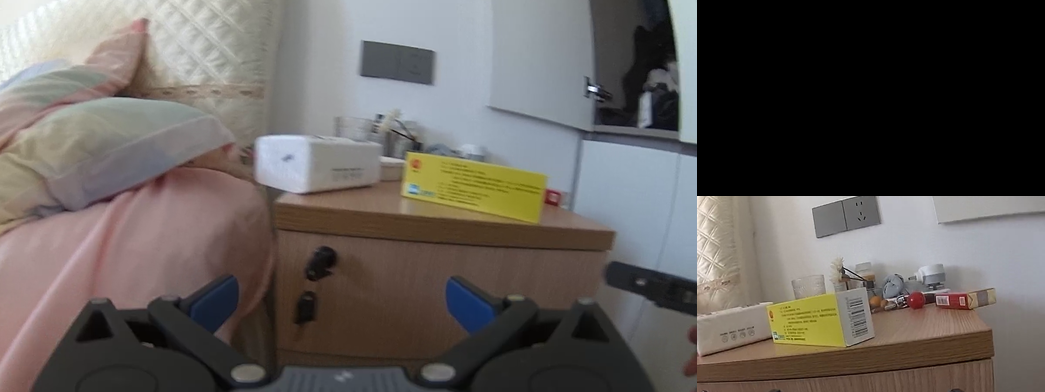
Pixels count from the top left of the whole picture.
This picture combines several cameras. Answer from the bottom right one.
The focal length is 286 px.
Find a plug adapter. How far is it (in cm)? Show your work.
Pixel: (932, 275)
Endpoints: (916, 278), (945, 273)
Size in the image = sqrt((945 - 916)^2 + (278 - 273)^2) = 29 px
True size ≈ 6.5 cm
Depth = focal length * true size / size in the image = 286 * 6.5 / 29 = 64.1 cm
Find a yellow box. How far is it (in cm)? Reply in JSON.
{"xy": [808, 322], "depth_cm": 30.0}
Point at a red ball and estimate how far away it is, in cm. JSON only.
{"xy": [915, 300], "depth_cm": 46.9}
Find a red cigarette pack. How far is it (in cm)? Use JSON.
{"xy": [965, 299], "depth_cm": 35.3}
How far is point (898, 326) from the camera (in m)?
0.329
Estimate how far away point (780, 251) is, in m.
0.746
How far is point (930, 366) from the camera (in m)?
0.248
